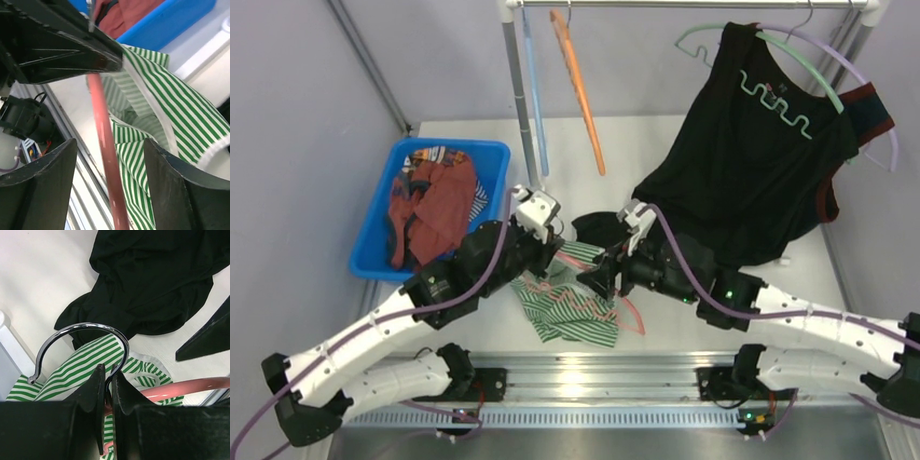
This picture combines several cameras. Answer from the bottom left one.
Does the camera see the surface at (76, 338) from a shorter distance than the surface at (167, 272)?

Yes.

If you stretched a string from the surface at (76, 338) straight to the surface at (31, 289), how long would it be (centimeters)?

19.8 centimetres.

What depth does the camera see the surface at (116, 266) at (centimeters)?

41.8 centimetres.

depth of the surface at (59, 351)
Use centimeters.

41.2 centimetres.

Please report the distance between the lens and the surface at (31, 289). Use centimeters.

46.1 centimetres.

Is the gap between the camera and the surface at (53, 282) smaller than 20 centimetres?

No.

